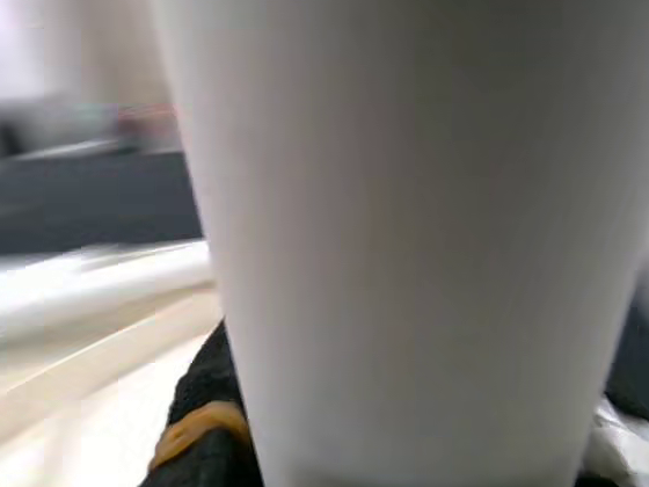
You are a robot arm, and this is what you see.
Operator: Judging by depth only, is the spot at pixel (130, 346) nearer to the viewer than the spot at pixel (606, 325)? True or false?
Robot: False.
Operator: Which has the larger depth value, the spot at pixel (130, 363) or the white tube at (423, 220)?
Robot: The spot at pixel (130, 363) is the farther one.
Operator: distance from the spot at pixel (165, 442) to the spot at pixel (606, 325)?
Robot: Close to 2.4 inches.
Operator: What depth would a depth sensor at the camera report for the spot at pixel (165, 442)?
Robot: Somewhere near 2.6 inches.
Operator: Give me the range from the camera to the spot at pixel (155, 466).
Robot: Close to 2.6 inches.
Operator: Is the spot at pixel (435, 360) more than 3 inches from where the picture was taken? True or false?
Robot: False.
Operator: Between the spot at pixel (130, 346) and the white tube at (423, 220), what's the distance?
Robot: Around 11.1 inches, point to point.
Operator: Looking at this photo, what's the depth of the spot at pixel (82, 281)?
Robot: Roughly 12.5 inches.
